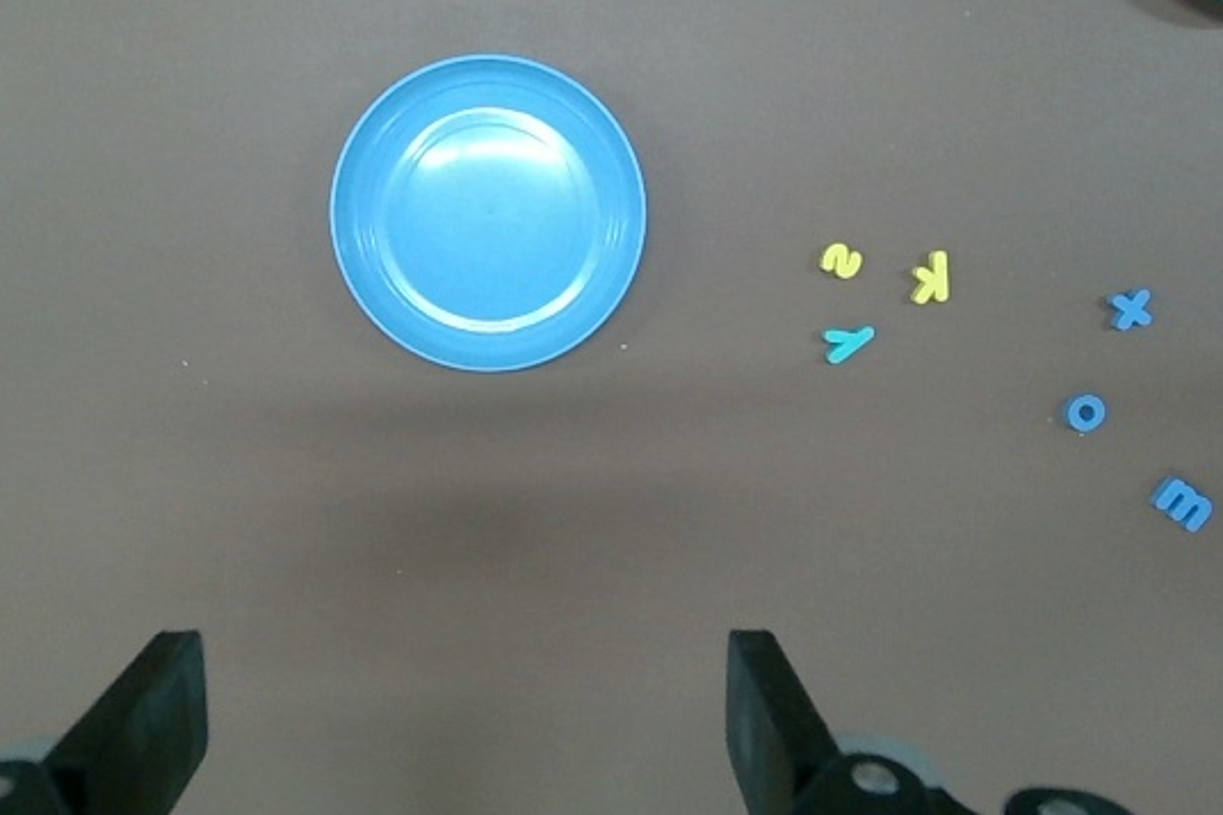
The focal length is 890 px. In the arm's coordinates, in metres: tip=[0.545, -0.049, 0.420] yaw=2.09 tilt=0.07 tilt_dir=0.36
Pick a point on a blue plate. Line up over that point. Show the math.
Blue plate: pixel (489, 186)
Going straight down, the gripper lands at: (516, 309)
Offset right in the image: about -0.015 m
Offset up in the image: about 0.079 m
Image right, in the arm's axes = (cos(yaw), sin(yaw)) = (cos(2.09), sin(2.09)) = (-0.496, 0.868)
Image up, in the arm's axes = (-sin(yaw), cos(yaw)) = (-0.868, -0.496)
Move = offset right * image right + offset up * image up = -0.015 * (-0.496, 0.868) + 0.079 * (-0.868, -0.496) = (-0.061, -0.052) m
Goal = tip + move = (0.545, -0.049) + (-0.061, -0.052) = (0.484, -0.101) m
Distance to move = sqrt((-0.061)^2 + (-0.052)^2) = 0.080 m
Lined up already (within 0.02 m)? 0.080 >= 0.02, so no
